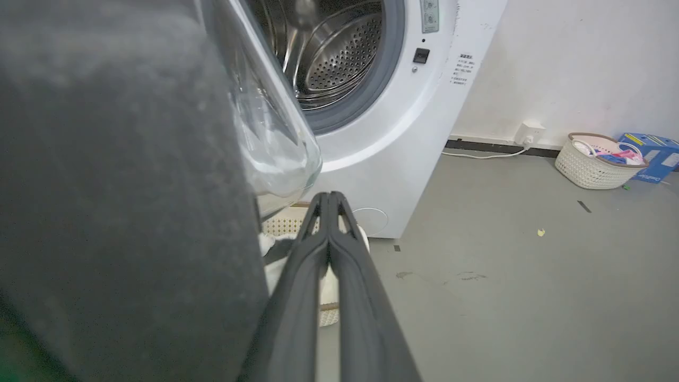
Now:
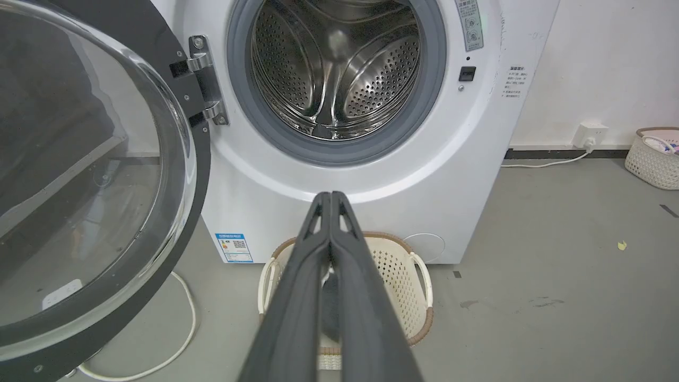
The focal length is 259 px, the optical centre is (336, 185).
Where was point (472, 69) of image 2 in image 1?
[426, 51]
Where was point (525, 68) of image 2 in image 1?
[474, 57]
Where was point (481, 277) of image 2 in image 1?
[418, 251]
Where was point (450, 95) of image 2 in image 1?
[403, 76]
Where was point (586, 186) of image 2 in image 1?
[519, 179]
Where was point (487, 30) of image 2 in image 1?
[443, 14]
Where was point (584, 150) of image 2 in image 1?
[523, 147]
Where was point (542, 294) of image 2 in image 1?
[468, 269]
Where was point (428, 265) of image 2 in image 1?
[370, 238]
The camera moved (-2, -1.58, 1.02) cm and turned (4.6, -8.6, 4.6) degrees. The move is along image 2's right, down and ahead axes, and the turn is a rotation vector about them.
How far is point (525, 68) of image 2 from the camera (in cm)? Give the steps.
Same point in image 1: (474, 57)
Lens distortion: too large to triangulate
Depth ≈ 36.7 cm
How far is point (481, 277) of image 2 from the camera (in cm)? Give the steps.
Same point in image 1: (418, 251)
Lens distortion: small
Without the rotation = (418, 251) rotated by (-4.6, 8.6, -4.6) degrees = (472, 270)
Parallax in x = 472 - 481 = -9 px, too small to triangulate
Depth ≈ 64.5 cm
